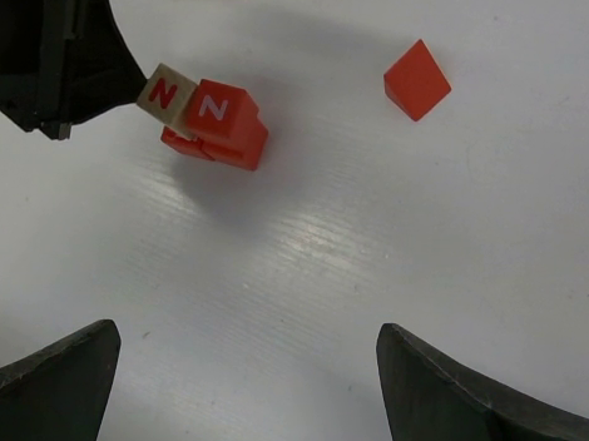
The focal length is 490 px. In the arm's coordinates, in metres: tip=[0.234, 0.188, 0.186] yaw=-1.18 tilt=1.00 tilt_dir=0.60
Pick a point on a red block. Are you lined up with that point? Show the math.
Red block: at (416, 83)
Where the gripper would land if lowered vertically: (338, 326)
Offset right in the image ≈ 0.052 m
Offset up in the image ≈ 0.146 m
Image right, in the arm's axes = (cos(yaw), sin(yaw)) = (cos(-1.18), sin(-1.18)) = (0.381, -0.925)
Image up, in the arm's axes = (-sin(yaw), cos(yaw)) = (0.925, 0.381)
Move = offset right × image right + offset up × image up = 0.052 × (0.381, -0.925) + 0.146 × (0.925, 0.381) = (0.155, 0.008) m
Goal = tip + move = (0.234, 0.188) + (0.155, 0.008) = (0.389, 0.196) m
Length of the move = √(0.155² + 0.008²) = 0.155 m
Lined up (within 0.02 m)? 0.155 ≥ 0.02, so no
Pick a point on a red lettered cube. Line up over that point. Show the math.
Red lettered cube: at (191, 148)
Where the gripper would land if lowered vertically: (338, 326)
Offset right in the image ≈ -0.088 m
Offset up in the image ≈ 0.114 m
Image right, in the arm's axes = (cos(yaw), sin(yaw)) = (cos(-1.18), sin(-1.18)) = (0.381, -0.925)
Image up, in the arm's axes = (-sin(yaw), cos(yaw)) = (0.925, 0.381)
Move = offset right × image right + offset up × image up = -0.088 × (0.381, -0.925) + 0.114 × (0.925, 0.381) = (0.072, 0.125) m
Goal = tip + move = (0.234, 0.188) + (0.072, 0.125) = (0.306, 0.313) m
Length of the move = √(0.072² + 0.125²) = 0.144 m
Lined up before the move (within 0.02 m)? 0.144 ≥ 0.02, so no
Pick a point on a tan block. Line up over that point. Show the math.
Tan block: at (168, 92)
Where the gripper would land if lowered vertically: (338, 326)
Offset right in the image ≈ -0.087 m
Offset up in the image ≈ 0.136 m
Image right, in the arm's axes = (cos(yaw), sin(yaw)) = (cos(-1.18), sin(-1.18)) = (0.381, -0.925)
Image up, in the arm's axes = (-sin(yaw), cos(yaw)) = (0.925, 0.381)
Move = offset right × image right + offset up × image up = -0.087 × (0.381, -0.925) + 0.136 × (0.925, 0.381) = (0.093, 0.132) m
Goal = tip + move = (0.234, 0.188) + (0.093, 0.132) = (0.327, 0.320) m
Length of the move = √(0.093² + 0.132²) = 0.161 m
Lined up before the move (within 0.02 m)? 0.161 ≥ 0.02, so no
